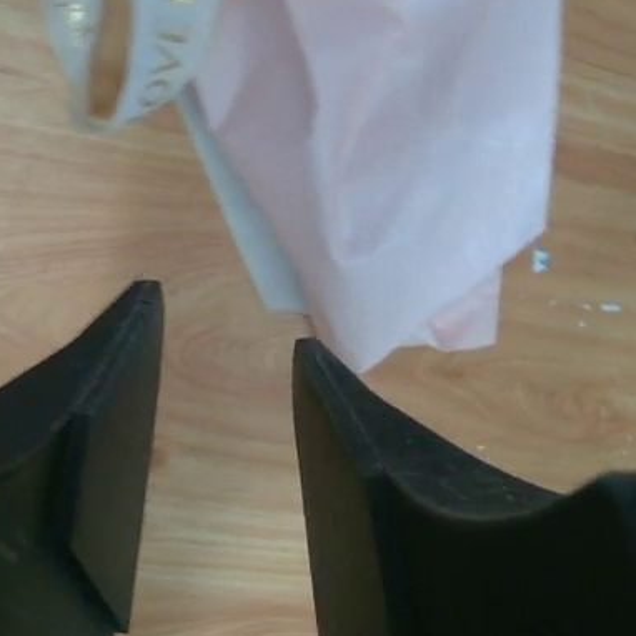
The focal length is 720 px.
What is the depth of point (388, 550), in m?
0.062
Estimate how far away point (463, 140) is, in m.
0.198
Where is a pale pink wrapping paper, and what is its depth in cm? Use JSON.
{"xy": [378, 75], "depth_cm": 19.2}
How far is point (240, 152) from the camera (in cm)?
21.8
